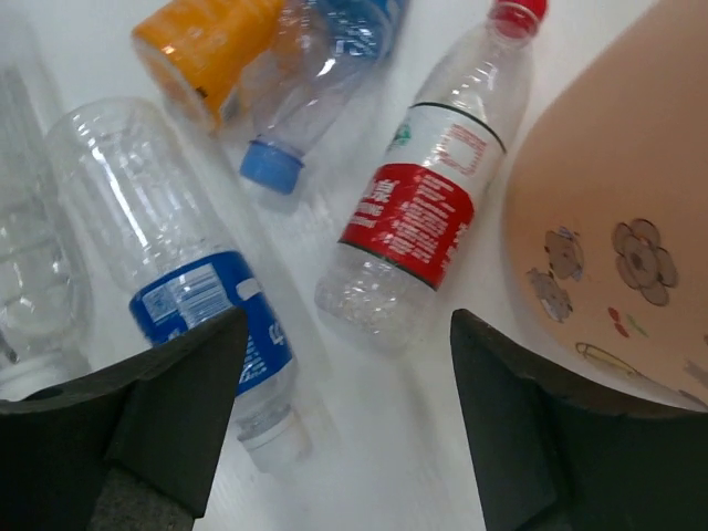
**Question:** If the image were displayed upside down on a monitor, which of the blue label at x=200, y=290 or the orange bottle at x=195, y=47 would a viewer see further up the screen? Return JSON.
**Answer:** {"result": "the blue label"}

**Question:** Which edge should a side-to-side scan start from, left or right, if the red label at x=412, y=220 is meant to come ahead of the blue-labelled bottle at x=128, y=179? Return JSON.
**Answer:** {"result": "right"}

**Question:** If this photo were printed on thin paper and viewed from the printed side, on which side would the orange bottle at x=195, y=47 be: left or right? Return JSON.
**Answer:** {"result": "left"}

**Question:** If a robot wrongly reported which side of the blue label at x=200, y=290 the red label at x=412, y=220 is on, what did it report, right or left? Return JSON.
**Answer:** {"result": "left"}

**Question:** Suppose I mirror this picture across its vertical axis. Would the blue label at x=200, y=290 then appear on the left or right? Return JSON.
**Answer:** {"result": "right"}

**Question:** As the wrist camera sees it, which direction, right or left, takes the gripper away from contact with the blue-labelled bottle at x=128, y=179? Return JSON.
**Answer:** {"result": "right"}

